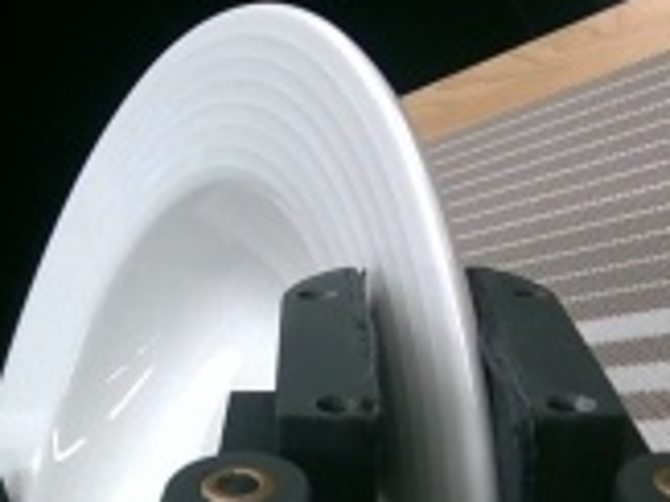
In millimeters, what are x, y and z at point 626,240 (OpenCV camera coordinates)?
(112, -4, 343)

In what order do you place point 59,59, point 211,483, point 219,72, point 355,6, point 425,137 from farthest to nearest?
point 355,6 > point 59,59 > point 425,137 > point 219,72 > point 211,483

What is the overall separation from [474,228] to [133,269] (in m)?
0.246

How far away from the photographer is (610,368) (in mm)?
307

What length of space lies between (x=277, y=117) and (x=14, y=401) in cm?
11.8

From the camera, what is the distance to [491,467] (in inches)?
3.23

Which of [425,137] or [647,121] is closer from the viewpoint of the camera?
[647,121]

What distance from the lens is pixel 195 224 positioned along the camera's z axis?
0.630 feet

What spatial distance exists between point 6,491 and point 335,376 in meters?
0.167

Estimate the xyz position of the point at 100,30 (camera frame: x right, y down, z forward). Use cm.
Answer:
(-34.8, -32.6, 134.3)

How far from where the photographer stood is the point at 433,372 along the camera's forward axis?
0.091 metres

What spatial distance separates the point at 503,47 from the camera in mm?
1461

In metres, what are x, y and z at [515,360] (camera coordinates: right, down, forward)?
(0.017, 0.010, 0.085)

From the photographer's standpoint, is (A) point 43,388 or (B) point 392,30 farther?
(B) point 392,30

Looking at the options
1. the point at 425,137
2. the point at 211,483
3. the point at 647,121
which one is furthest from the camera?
the point at 425,137

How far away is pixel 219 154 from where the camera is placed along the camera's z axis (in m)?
0.179

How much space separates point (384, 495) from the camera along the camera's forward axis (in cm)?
9.4

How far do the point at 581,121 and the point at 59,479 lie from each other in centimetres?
29.7

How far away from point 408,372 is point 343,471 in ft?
0.066

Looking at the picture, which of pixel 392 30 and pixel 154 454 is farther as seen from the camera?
pixel 392 30

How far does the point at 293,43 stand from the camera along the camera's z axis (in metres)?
0.146

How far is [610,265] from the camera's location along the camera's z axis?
0.340 m
